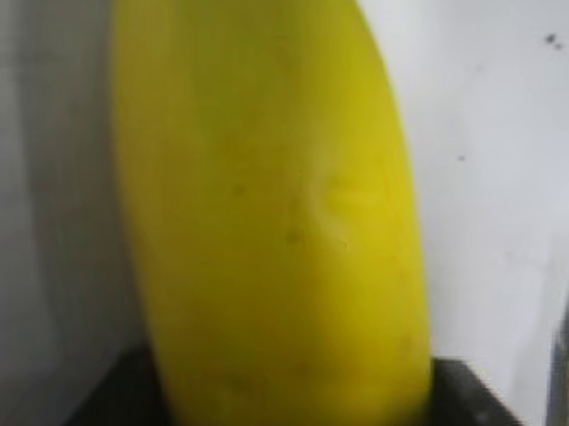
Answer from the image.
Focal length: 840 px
Point (151, 127) lies at roughly 0.089 m from the camera.
In camera coordinates, point (58, 385) has a depth of 0.115 m.
The camera sees point (462, 224) at a depth of 0.132 m.
Along the camera's viewing axis, point (231, 69) is 0.085 m out.
The camera is separated from point (400, 202) by 0.093 m.
